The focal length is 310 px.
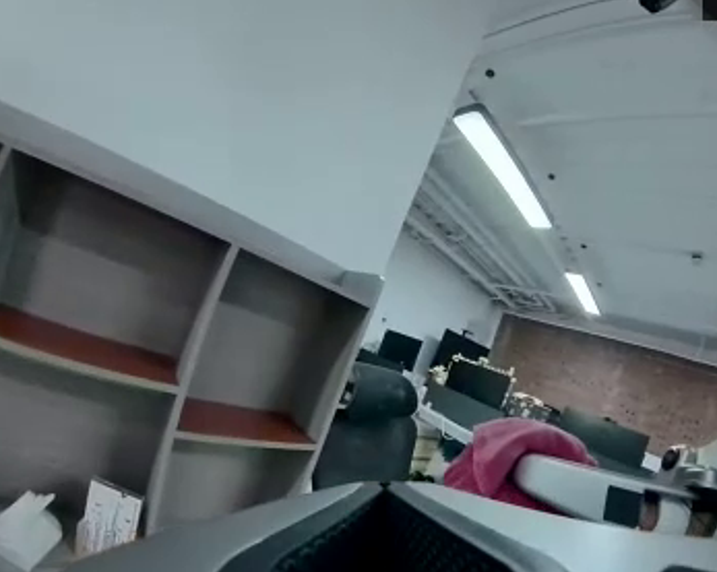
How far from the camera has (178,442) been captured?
49.4 cm

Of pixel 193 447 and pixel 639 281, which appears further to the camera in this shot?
pixel 639 281

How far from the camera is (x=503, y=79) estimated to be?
166.5 centimetres

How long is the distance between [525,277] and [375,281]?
443.4cm

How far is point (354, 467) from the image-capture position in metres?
0.827

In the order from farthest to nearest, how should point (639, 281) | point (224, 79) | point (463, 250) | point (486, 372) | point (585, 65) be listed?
point (463, 250) > point (639, 281) > point (486, 372) > point (585, 65) > point (224, 79)

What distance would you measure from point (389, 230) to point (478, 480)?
634 mm

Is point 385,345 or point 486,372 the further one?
point 385,345

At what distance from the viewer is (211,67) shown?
473mm

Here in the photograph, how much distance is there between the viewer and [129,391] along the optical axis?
1.459ft

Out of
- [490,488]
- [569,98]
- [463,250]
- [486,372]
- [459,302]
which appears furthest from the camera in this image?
[459,302]

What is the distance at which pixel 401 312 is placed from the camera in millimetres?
4518

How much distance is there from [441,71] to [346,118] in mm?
371

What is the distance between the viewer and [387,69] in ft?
2.203

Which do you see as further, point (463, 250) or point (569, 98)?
point (463, 250)

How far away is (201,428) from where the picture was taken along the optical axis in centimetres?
42.5

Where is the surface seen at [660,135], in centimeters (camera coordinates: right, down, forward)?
(179.6, -100.8, 133.5)

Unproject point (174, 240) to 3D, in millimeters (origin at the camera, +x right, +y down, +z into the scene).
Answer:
(-299, -79, 479)

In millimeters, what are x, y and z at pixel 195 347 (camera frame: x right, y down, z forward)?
(-221, 79, 393)

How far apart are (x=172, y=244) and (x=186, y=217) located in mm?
131

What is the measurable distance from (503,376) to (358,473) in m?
1.950

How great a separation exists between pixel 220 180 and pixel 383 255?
0.380 m

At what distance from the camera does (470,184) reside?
294.9cm
